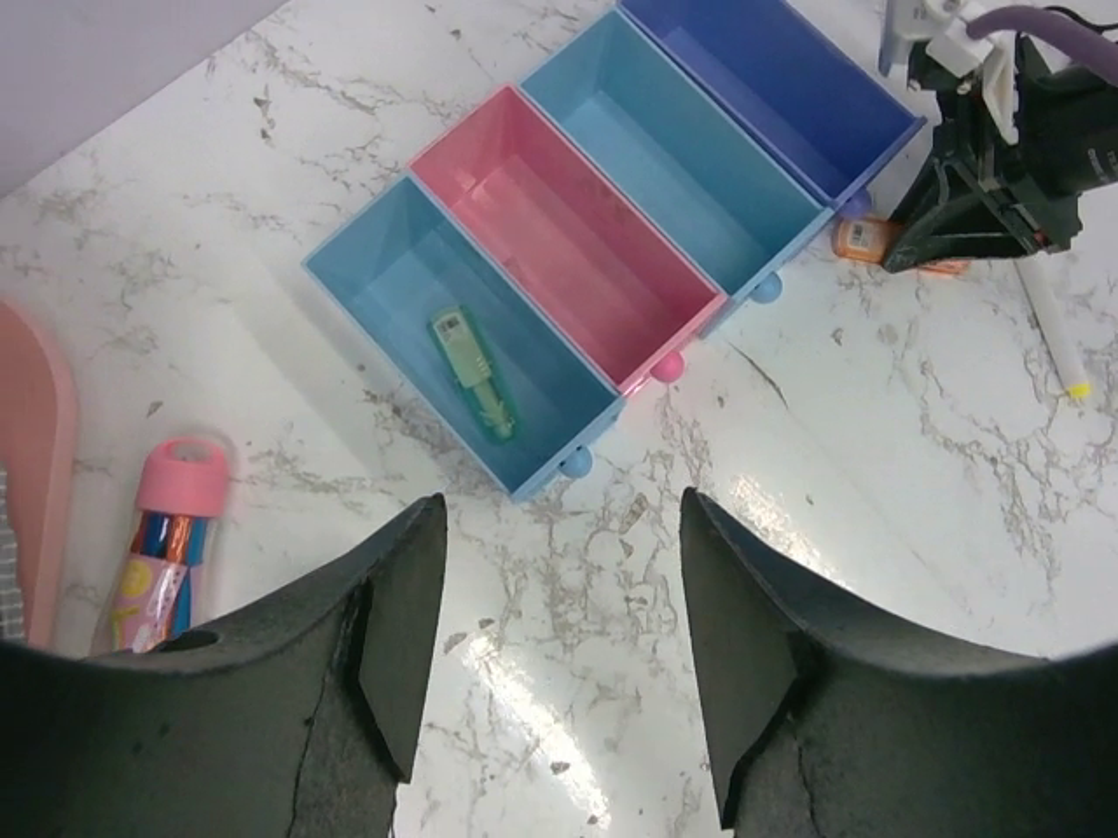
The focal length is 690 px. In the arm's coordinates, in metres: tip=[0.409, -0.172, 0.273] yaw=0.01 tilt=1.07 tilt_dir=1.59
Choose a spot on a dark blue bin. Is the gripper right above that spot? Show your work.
Dark blue bin: pixel (821, 114)
Where the gripper would land: (575, 535)
Offset right in the image ≈ 0.153 m
Offset up in the image ≈ 0.249 m
Image right, in the arm's axes = (cos(yaw), sin(yaw)) = (cos(0.01), sin(0.01)) = (1.000, 0.010)
Image up, in the arm's axes = (-sin(yaw), cos(yaw)) = (-0.010, 1.000)
Move = offset right × image right + offset up × image up = 0.153 × (1.000, 0.010) + 0.249 × (-0.010, 1.000) = (0.151, 0.251) m
Target = tip + move = (0.409, -0.172) + (0.151, 0.251) = (0.560, 0.079) m
Distance to move = √(0.151² + 0.251²) = 0.293 m
Lined up (within 0.02 m)? 0.293 ≥ 0.02, so no
